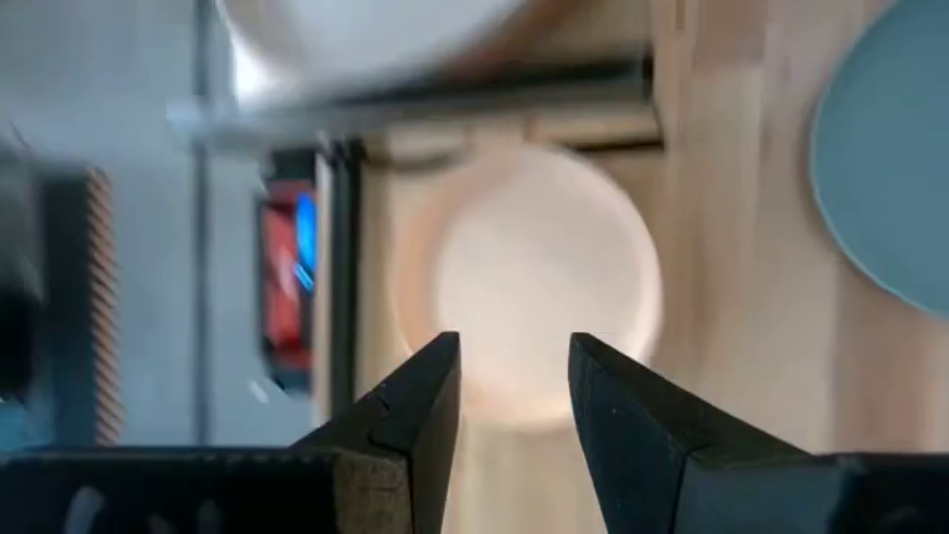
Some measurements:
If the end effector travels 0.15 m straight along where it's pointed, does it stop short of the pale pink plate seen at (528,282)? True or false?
True
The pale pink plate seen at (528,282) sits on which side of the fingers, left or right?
Right
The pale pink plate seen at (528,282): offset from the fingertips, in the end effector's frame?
0.024 m to the right, 0.066 m down, 0.214 m forward
